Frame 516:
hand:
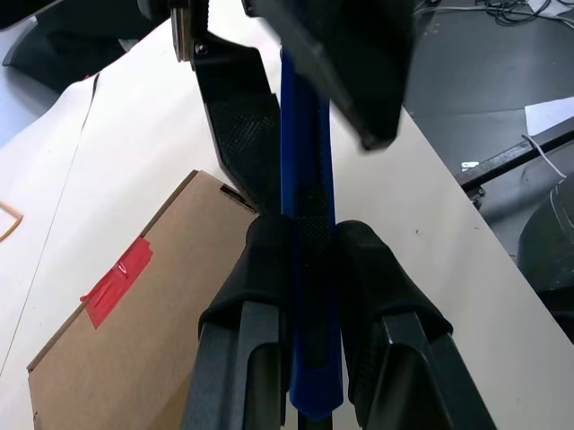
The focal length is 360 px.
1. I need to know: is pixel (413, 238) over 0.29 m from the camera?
nope
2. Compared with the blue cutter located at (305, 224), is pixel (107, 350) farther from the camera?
yep
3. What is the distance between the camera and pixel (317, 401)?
0.081 m
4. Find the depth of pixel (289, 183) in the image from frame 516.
0.104 m
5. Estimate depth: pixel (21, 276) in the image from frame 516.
0.424 m
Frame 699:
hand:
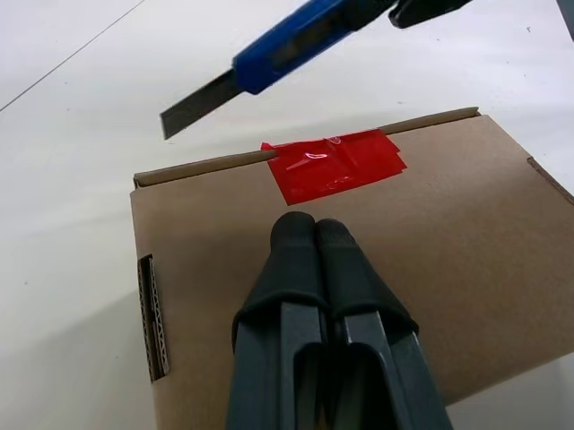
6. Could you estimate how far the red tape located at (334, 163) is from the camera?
0.139 m
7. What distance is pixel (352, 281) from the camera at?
0.068 m
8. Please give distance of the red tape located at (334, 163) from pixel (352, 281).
0.079 m
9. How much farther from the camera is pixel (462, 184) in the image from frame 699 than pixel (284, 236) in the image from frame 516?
0.046 m
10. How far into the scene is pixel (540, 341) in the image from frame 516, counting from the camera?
0.155 m
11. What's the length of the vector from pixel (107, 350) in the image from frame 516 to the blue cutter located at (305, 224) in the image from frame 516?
0.126 m
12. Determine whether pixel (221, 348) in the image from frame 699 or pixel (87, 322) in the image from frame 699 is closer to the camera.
pixel (221, 348) in the image from frame 699
